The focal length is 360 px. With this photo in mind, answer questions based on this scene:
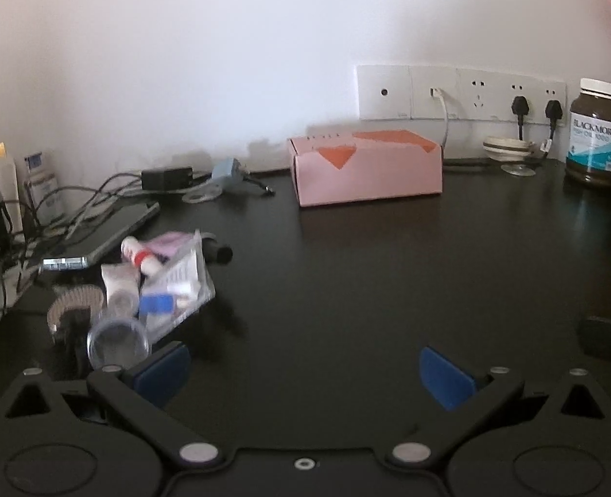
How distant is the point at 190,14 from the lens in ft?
1.51

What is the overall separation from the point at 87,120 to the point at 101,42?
139mm

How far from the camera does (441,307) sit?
22.1cm

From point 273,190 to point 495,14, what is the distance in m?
0.49

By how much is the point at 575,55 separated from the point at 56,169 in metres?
1.00

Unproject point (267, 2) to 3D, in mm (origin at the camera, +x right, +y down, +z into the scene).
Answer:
(-58, -376, 462)

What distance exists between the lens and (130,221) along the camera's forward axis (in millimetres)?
376

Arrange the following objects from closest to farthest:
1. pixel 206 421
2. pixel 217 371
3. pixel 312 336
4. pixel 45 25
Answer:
pixel 206 421 → pixel 217 371 → pixel 312 336 → pixel 45 25

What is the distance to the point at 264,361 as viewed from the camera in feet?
0.63

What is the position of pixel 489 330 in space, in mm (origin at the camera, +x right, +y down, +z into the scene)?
(111, 48, 195)

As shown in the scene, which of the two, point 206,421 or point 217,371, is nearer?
point 206,421

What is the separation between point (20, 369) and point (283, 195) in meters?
0.34

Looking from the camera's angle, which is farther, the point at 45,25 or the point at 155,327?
the point at 45,25

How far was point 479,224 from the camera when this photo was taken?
0.33m

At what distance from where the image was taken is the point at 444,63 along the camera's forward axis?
0.51 m

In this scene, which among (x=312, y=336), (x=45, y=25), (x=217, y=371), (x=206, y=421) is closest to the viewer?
(x=206, y=421)

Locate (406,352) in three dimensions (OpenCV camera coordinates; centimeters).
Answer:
(5.5, 5.7, 18.9)

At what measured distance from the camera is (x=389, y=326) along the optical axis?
211mm

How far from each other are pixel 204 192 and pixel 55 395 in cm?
43.0

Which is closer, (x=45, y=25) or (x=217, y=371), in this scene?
(x=217, y=371)

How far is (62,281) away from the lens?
289mm

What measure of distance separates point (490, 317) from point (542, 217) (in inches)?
8.14

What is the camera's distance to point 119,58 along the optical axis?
1.565 feet
